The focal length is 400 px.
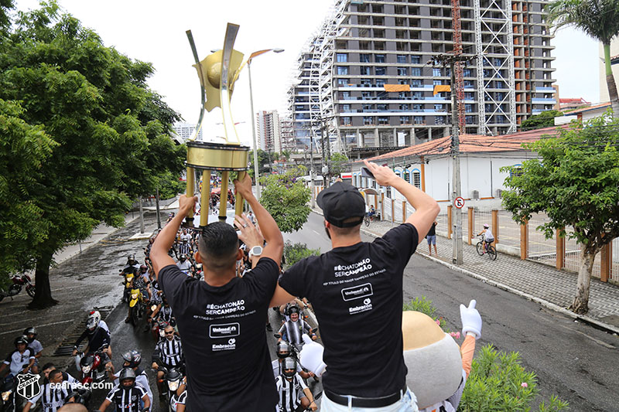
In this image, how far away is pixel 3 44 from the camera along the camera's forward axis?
9016 mm

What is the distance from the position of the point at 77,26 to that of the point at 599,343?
48.4 feet

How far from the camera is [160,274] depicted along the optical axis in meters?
2.24

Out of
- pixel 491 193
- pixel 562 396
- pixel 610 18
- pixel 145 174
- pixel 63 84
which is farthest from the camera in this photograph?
pixel 491 193

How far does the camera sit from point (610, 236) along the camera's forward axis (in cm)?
918

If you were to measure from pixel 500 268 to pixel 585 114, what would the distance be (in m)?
19.4

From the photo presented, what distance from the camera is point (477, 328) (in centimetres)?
278

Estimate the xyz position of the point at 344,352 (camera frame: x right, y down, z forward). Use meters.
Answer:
(0.17, 0.72, 1.93)

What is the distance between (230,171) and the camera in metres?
2.44

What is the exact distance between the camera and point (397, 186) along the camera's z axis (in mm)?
2285

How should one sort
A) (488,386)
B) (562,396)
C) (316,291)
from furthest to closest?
1. (562,396)
2. (488,386)
3. (316,291)

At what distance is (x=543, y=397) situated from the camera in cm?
645

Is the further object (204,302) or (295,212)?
(295,212)

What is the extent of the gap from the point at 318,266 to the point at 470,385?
280 centimetres

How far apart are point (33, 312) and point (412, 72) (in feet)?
203

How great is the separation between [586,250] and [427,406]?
9.38 m

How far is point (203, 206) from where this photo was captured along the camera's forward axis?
7.99 feet

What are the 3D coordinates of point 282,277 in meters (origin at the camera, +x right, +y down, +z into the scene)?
(-0.14, 0.37, 2.05)

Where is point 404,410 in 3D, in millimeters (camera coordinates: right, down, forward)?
(464, 1001, 1941)

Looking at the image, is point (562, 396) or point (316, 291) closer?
point (316, 291)

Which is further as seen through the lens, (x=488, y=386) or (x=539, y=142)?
(x=539, y=142)

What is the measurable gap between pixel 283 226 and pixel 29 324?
8728 millimetres

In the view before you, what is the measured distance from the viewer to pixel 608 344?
331 inches
